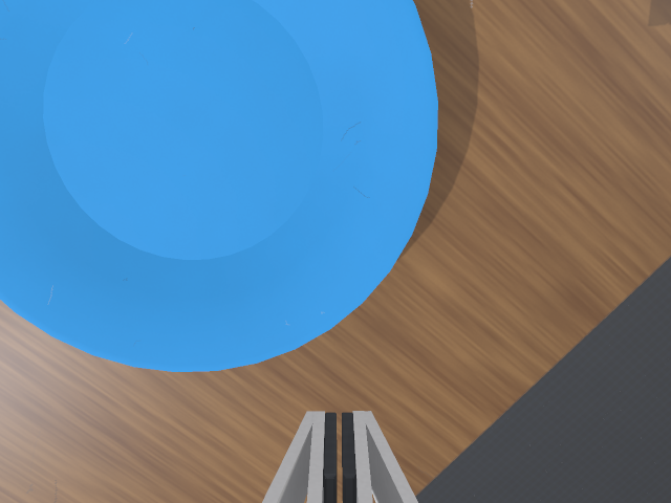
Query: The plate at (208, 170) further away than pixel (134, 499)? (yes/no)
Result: no
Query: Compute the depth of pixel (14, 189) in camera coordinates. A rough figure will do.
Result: approximately 21 cm
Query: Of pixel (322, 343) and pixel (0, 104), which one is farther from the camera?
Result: pixel (322, 343)
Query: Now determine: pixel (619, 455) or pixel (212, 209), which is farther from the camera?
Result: pixel (619, 455)
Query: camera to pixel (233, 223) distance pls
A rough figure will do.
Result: approximately 23 cm
